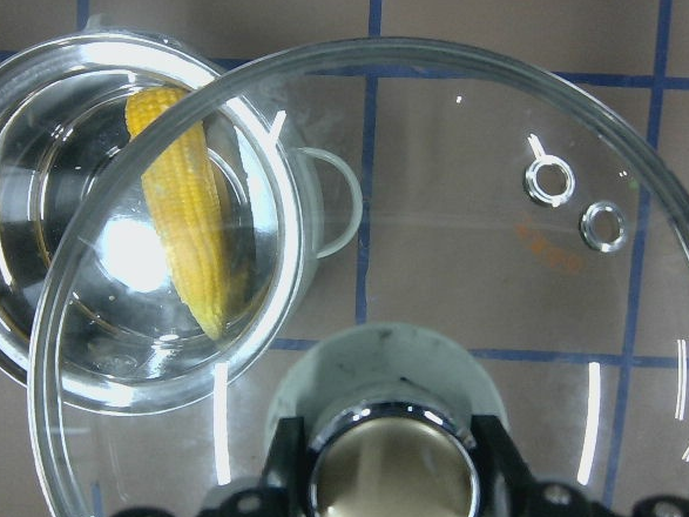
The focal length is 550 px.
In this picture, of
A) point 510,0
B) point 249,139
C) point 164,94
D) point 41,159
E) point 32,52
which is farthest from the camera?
point 510,0

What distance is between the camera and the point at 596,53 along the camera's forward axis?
17.52 inches

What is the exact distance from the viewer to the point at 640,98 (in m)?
0.450

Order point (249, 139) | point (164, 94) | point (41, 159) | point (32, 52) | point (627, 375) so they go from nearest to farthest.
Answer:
point (249, 139) → point (32, 52) → point (164, 94) → point (41, 159) → point (627, 375)

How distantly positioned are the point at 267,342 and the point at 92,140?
21.4 cm

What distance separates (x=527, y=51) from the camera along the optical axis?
446 mm

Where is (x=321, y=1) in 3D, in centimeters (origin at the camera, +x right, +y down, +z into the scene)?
(-1.9, -21.0, 44.3)

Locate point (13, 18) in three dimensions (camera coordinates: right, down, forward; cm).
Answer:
(-27.6, -20.0, 45.0)

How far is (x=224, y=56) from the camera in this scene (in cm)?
45.2

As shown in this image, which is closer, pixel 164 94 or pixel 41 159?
pixel 164 94

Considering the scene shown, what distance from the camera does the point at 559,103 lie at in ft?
0.602

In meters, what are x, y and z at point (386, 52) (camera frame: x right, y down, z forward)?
(0.014, -0.070, 0.184)

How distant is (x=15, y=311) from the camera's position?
0.376 meters

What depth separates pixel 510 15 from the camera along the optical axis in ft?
1.450

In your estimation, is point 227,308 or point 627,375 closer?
point 227,308

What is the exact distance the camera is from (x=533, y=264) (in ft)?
1.551

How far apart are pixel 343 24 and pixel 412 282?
0.224m

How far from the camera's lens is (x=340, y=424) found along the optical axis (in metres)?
0.134

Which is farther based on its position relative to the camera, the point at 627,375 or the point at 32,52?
the point at 627,375

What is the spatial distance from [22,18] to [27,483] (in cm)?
41.9

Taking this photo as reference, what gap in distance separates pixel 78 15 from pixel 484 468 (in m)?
0.475

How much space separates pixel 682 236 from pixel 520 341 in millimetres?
311

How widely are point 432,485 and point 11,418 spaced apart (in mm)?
508
